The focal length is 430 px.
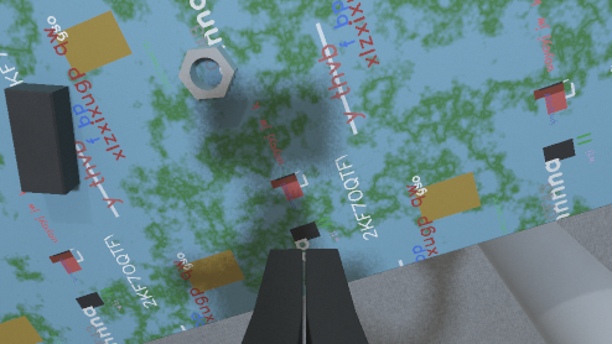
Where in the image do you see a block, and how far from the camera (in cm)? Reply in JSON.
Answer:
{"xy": [42, 137], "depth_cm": 22.5}

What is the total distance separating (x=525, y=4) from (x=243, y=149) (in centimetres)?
16.8

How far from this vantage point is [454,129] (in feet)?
0.80

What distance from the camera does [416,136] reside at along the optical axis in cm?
24.6

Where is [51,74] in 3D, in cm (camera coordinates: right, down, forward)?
(-14.1, -5.4, 23.0)

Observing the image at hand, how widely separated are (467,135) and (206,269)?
0.596 ft

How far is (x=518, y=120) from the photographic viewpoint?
0.24 meters

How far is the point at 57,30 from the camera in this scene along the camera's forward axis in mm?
221

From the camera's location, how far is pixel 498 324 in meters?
1.22

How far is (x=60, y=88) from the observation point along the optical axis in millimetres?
225

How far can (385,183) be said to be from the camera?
0.26m

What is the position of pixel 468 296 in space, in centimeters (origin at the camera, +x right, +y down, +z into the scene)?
(43.8, 33.4, 118.1)

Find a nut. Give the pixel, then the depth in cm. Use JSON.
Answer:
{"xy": [193, 78], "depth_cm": 22.3}

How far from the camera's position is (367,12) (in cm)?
21.9

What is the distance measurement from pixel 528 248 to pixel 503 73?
0.30 metres
